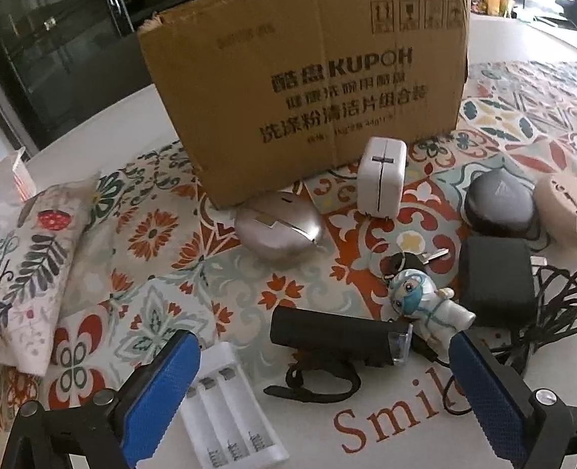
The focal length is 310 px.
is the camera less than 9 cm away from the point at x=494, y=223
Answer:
no
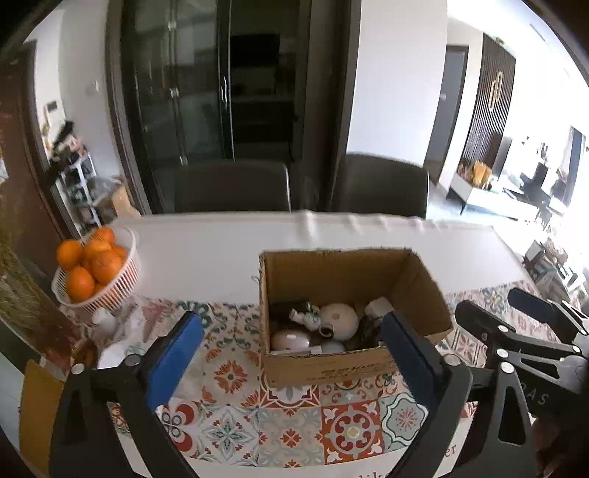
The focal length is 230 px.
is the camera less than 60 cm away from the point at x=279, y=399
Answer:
yes
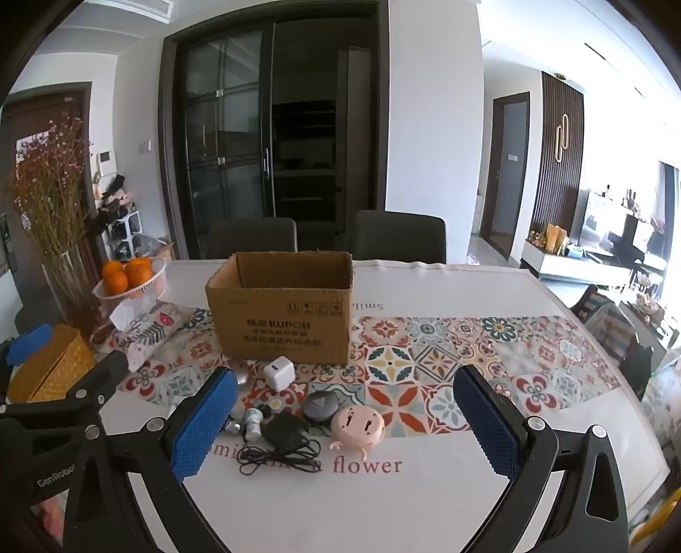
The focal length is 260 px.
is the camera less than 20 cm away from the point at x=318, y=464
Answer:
no
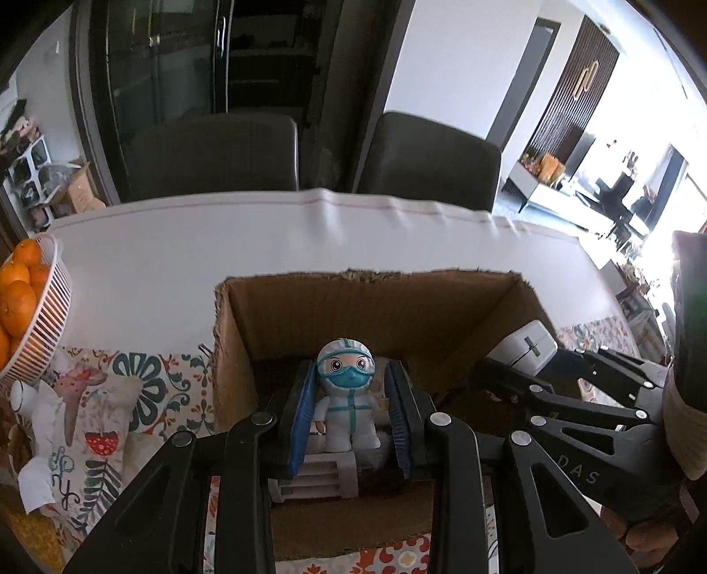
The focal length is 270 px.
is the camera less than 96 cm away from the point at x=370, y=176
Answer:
yes
